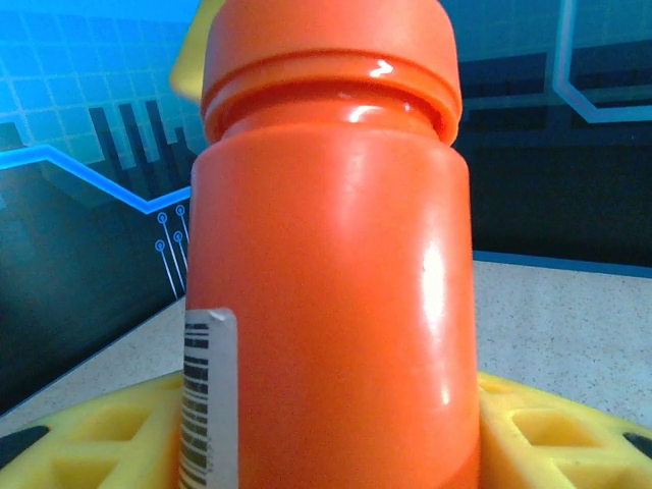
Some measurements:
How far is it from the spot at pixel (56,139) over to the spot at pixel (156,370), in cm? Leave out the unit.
30.6

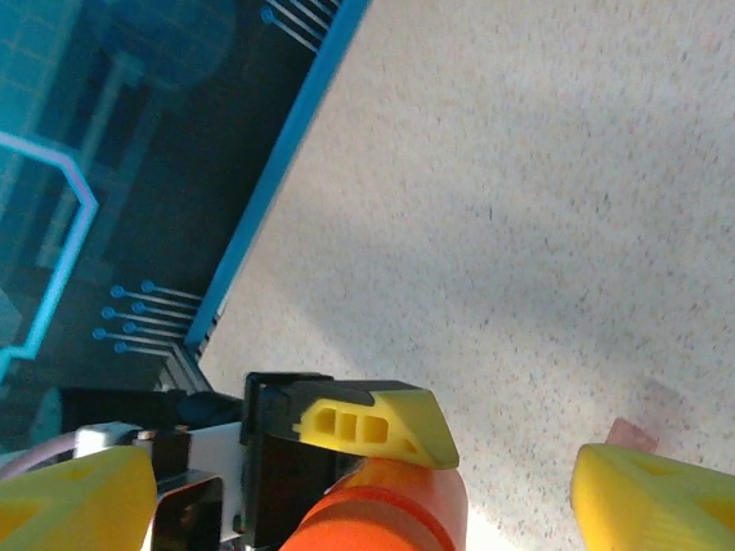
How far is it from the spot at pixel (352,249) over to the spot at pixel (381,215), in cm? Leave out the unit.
5.4

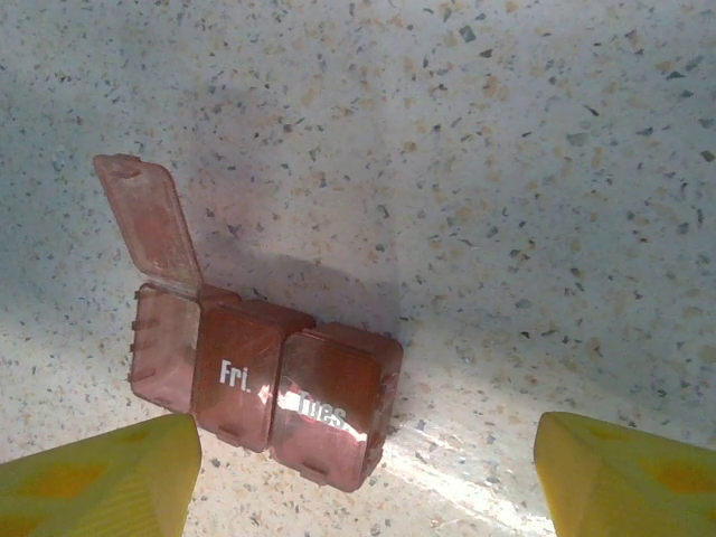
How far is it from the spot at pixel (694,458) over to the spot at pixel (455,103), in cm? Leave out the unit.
9.4

